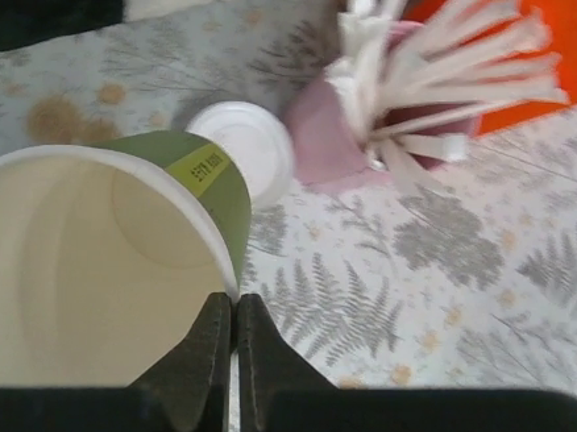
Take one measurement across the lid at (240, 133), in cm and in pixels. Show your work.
Actual size ≈ 9.0 cm
Endpoints: (215, 104), (288, 188)
Size in the image = √((288 − 215)² + (188 − 104)²) = 111 px
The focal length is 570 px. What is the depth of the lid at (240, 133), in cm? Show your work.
Distance from the camera = focal length × actual size ÷ size in the image = 570 × 9.0 ÷ 111 = 46.2 cm
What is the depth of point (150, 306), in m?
0.212
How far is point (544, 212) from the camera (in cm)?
57.4
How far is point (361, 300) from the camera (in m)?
0.535
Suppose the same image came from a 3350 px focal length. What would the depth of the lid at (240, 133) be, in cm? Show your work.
Distance from the camera = focal length × actual size ÷ size in the image = 3350 × 9.0 ÷ 111 = 271.6 cm
